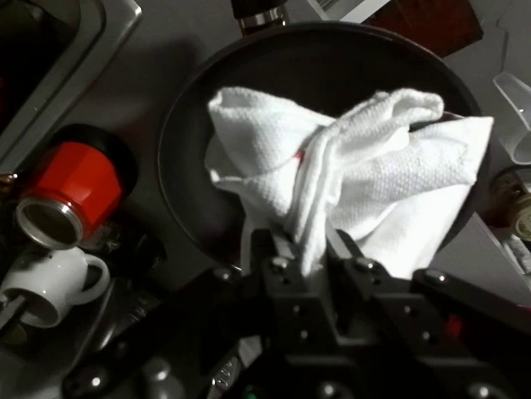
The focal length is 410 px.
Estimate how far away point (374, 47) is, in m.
0.33
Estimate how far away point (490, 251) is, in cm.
49.3
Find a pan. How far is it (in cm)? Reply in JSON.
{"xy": [321, 64], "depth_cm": 36.1}
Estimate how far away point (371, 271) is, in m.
0.13
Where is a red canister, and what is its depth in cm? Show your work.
Position in the image: (84, 173)
Opposite edges: (42, 245), (110, 134)
Span in the image = √((110 - 42)² + (245 - 134)²) = 130 px
Physical span ≈ 14.6 cm
Distance = focal length × physical span / span in the image = 410 × 14.6 / 130 = 46.0 cm
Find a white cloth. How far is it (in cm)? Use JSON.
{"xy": [316, 168], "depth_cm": 14.7}
